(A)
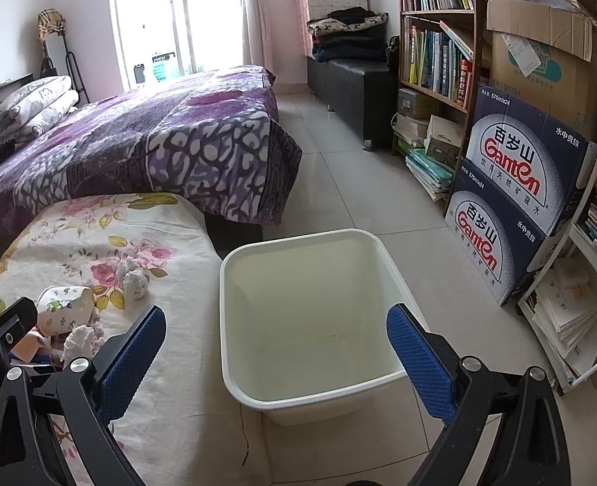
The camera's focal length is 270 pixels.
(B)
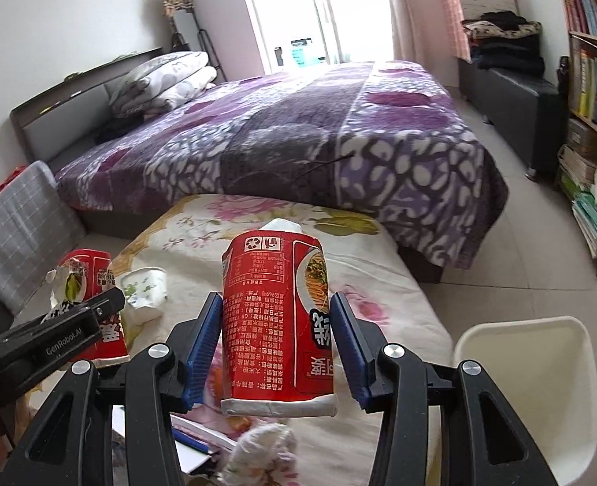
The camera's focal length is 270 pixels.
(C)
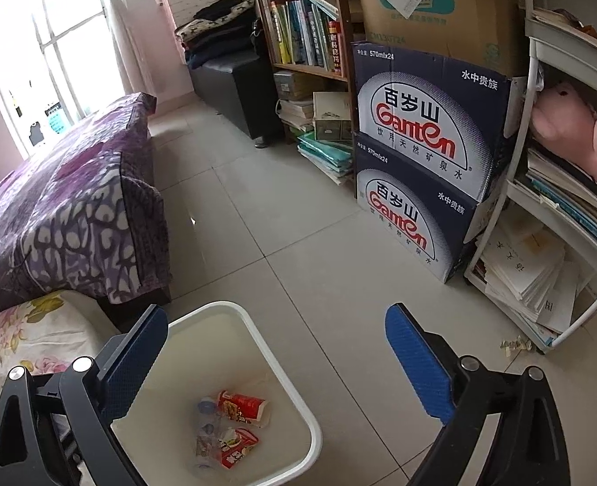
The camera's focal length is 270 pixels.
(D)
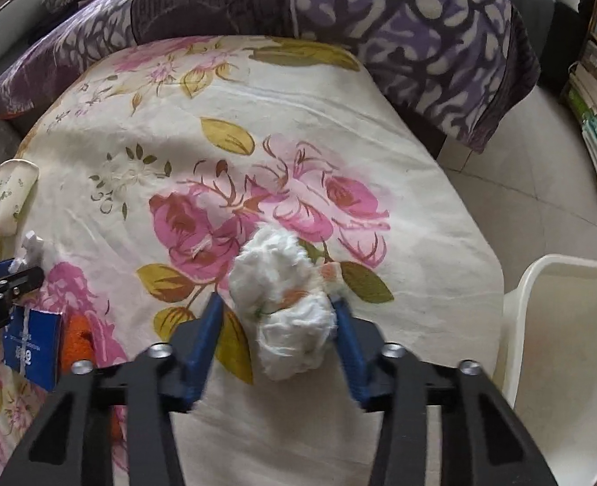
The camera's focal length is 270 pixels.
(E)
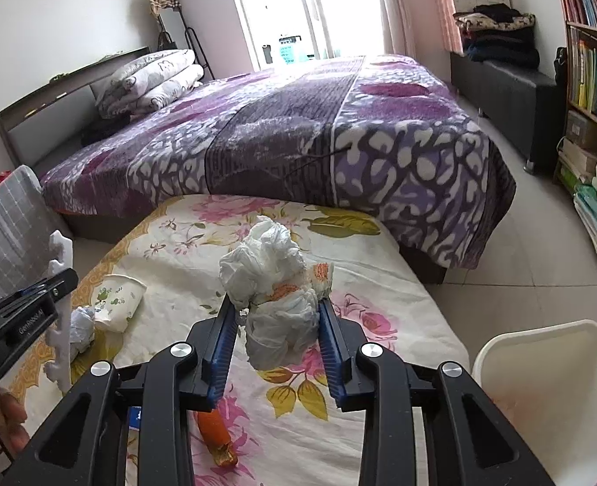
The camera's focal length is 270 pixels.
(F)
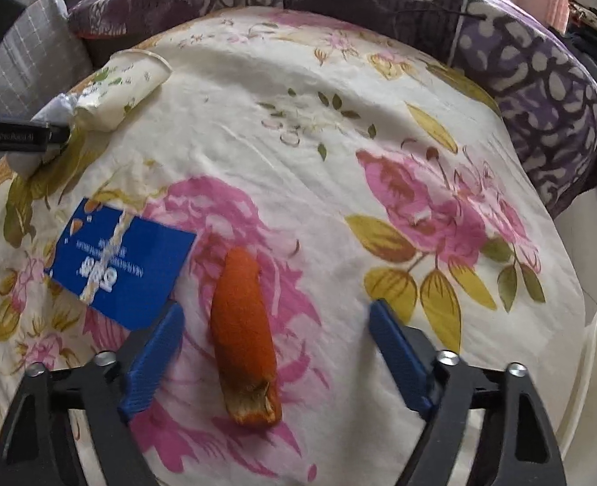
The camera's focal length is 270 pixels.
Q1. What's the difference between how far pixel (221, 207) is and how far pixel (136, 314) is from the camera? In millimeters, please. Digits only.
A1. 44

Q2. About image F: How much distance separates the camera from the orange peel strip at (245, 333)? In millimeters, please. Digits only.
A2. 98

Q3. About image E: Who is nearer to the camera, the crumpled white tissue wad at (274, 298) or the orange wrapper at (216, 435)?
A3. crumpled white tissue wad

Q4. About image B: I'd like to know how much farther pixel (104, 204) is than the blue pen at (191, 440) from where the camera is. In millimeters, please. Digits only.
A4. 654

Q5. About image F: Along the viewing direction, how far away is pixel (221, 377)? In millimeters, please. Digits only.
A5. 97

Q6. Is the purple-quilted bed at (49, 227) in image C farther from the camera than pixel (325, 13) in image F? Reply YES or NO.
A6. YES

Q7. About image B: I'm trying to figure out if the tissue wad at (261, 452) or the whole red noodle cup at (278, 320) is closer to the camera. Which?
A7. whole red noodle cup

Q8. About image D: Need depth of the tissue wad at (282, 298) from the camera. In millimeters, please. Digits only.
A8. 104

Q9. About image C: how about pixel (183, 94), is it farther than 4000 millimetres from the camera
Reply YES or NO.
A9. NO

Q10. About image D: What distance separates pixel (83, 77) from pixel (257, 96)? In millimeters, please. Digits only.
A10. 368

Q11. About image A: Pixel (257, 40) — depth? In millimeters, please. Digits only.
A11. 1830

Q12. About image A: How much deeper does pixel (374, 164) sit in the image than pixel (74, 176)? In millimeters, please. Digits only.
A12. 614

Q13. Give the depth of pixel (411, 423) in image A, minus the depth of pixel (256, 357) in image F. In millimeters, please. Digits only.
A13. 304

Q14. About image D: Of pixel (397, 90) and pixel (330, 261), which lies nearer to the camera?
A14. pixel (330, 261)

